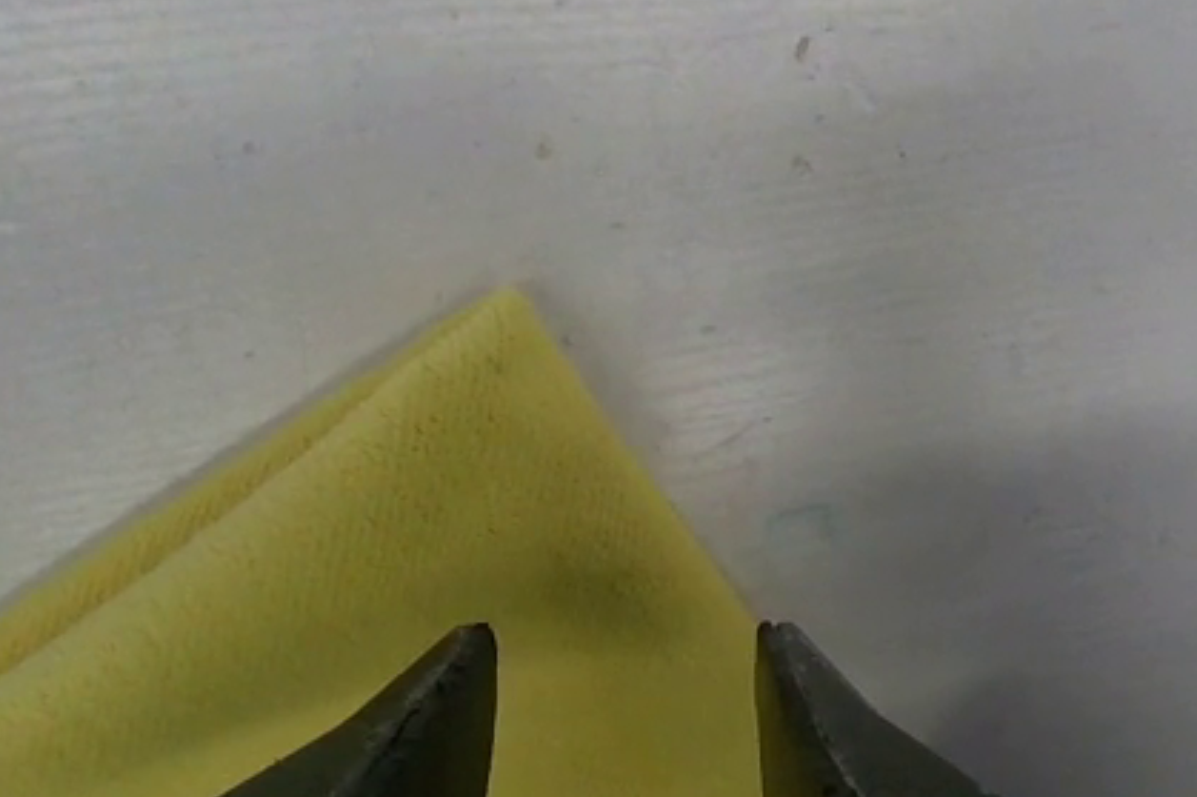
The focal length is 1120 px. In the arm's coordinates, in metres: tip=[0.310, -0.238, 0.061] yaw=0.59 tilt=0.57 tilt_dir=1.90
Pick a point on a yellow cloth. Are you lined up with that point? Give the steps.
Yellow cloth: pixel (458, 487)
Going straight down, the gripper lands at: (597, 530)
Offset right in the picture ≈ -0.023 m
Offset up in the picture ≈ 0.009 m
Picture right, in the arm's axes = (cos(yaw), sin(yaw)) = (cos(0.59), sin(0.59)) = (0.831, 0.556)
Picture up, in the arm's axes = (-sin(yaw), cos(yaw)) = (-0.556, 0.831)
Move = offset right · picture right + offset up · picture up = -0.023 · (0.831, 0.556) + 0.009 · (-0.556, 0.831) = (-0.024, -0.005) m
New position = tip + move = (0.310, -0.238) + (-0.024, -0.005) = (0.286, -0.243) m
Length of the move = √((-0.024)² + (-0.005)²) = 0.025 m
Lined up (within 0.02 m)? 0.025 ≥ 0.02, so no
